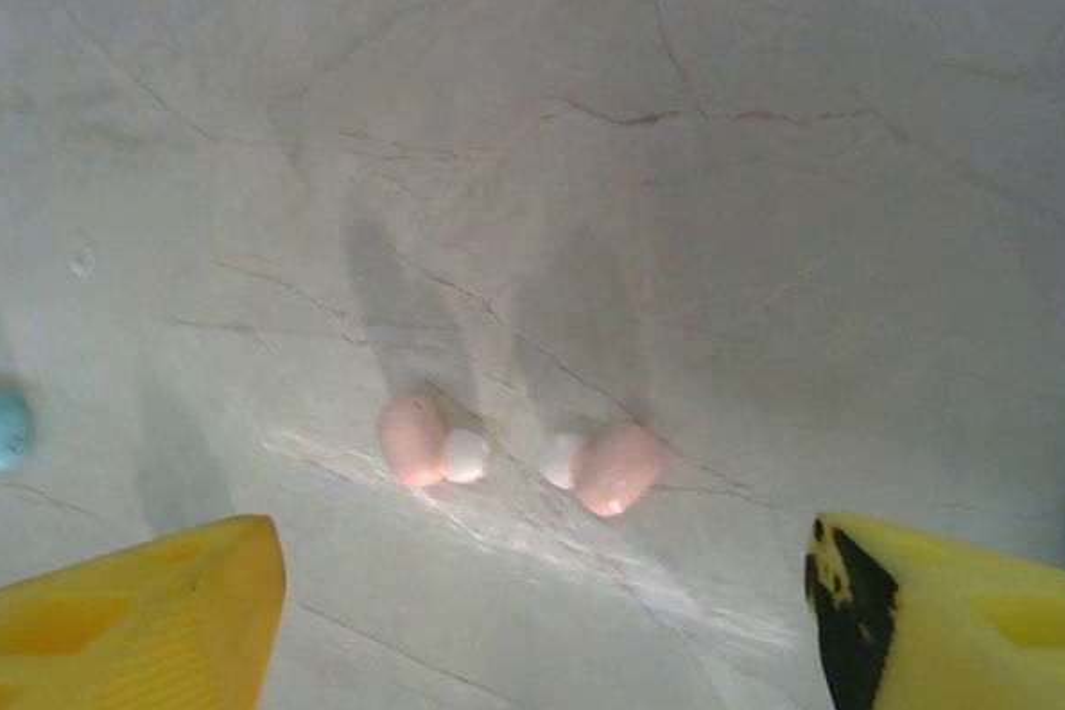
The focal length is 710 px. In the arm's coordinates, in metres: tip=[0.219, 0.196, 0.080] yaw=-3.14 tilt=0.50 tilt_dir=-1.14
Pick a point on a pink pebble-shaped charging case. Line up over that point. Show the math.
Pink pebble-shaped charging case: pixel (614, 470)
Spot straight below the gripper: (606, 442)
Gap right in the image ≈ 0.002 m
Gap up in the image ≈ -0.005 m
Image right, in the arm's axes = (cos(yaw), sin(yaw)) = (cos(-3.14), sin(-3.14)) = (-1.000, -0.002)
Image up, in the arm's axes = (-sin(yaw), cos(yaw)) = (0.002, -1.000)
Move = gap right · image right + gap up · image up = 0.002 · (-1.000, -0.002) + (-0.005) · (0.002, -1.000) = (-0.002, 0.005) m
Target = tip + move = (0.219, 0.196) + (-0.002, 0.005) = (0.217, 0.201) m
Distance to move = √((-0.002)² + 0.005²) = 0.005 m
Lined up already (within 0.02 m)? 0.005 < 0.02, so yes
